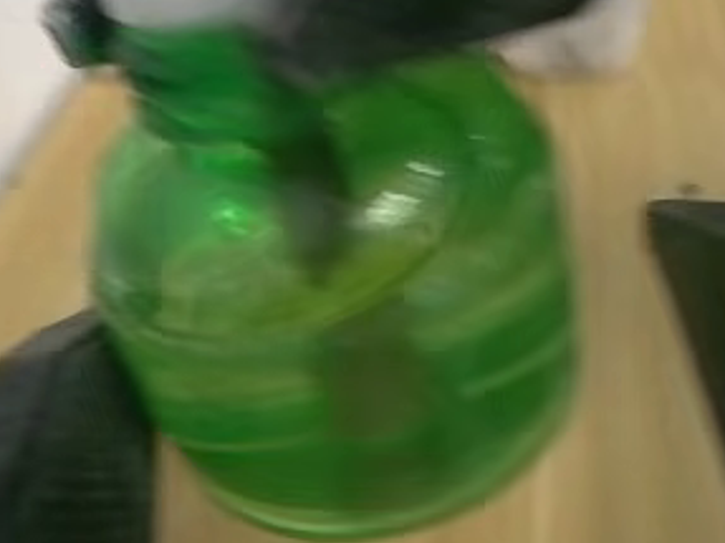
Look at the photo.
- Depth reading at the point at 190,137? I need it in mm. Format: JSON
- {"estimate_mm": 80}
- Distance of the point at 107,253 relative to the point at 683,274? I need it in mm. Format: JSON
- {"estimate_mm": 53}
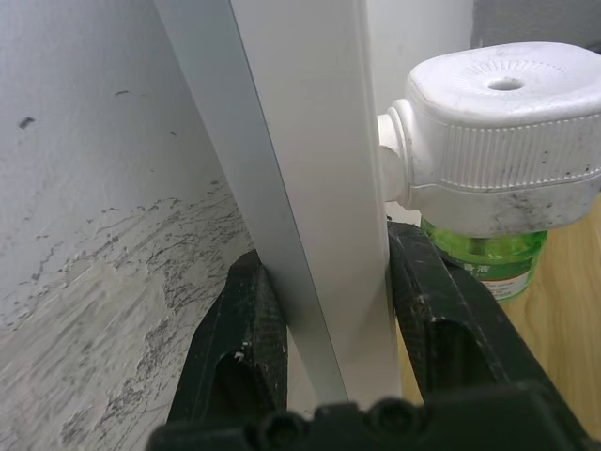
- Depth reading at the point at 384,260? I need it in mm. Format: JSON
- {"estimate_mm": 80}
- Distance of the point at 280,148 relative to the point at 384,260? I need it in mm. Format: JSON
- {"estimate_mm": 34}
